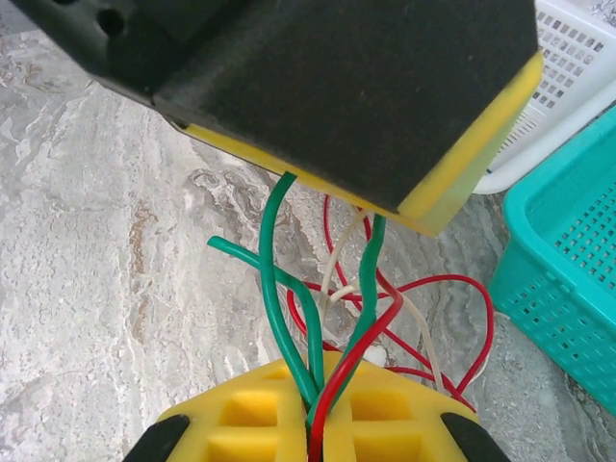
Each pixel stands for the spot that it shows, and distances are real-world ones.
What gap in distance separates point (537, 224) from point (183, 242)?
306 millimetres

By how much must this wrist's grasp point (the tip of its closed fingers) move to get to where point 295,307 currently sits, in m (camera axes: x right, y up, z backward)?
(-0.012, -0.021, -0.186)

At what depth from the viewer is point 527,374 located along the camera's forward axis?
0.908 ft

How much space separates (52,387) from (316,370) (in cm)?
23.7

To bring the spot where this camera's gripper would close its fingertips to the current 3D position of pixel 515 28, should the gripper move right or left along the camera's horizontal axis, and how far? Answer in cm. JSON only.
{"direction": "right", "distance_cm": 3.0}

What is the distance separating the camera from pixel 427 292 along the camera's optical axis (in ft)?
1.006

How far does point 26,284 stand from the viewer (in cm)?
26.7

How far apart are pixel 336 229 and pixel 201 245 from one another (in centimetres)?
11.5

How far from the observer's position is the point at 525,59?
5.9 cm

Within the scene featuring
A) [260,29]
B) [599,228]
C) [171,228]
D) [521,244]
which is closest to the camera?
[260,29]

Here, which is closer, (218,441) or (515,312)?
(218,441)

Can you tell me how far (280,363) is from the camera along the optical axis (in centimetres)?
8.5

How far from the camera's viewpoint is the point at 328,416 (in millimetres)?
63

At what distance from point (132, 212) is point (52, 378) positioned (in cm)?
13.5

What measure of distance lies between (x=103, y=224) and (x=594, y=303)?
337mm

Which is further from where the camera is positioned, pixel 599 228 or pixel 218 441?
pixel 599 228

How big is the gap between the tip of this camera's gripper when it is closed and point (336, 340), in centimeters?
18.7

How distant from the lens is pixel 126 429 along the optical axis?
225 millimetres

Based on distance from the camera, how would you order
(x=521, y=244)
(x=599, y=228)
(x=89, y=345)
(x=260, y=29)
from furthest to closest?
(x=599, y=228), (x=89, y=345), (x=521, y=244), (x=260, y=29)

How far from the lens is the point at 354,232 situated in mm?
330

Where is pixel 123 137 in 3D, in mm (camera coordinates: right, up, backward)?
(-180, 91, -361)

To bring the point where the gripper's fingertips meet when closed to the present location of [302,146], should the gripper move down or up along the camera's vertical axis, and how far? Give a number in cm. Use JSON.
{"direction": "up", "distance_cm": 4.6}

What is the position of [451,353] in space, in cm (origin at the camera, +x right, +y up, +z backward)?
(10.6, -9.1, -27.9)

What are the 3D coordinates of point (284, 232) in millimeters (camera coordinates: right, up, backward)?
(-21, -1, -322)

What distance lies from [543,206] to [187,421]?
0.305 meters

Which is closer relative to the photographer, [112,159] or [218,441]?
[218,441]

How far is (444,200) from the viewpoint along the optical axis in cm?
6.3
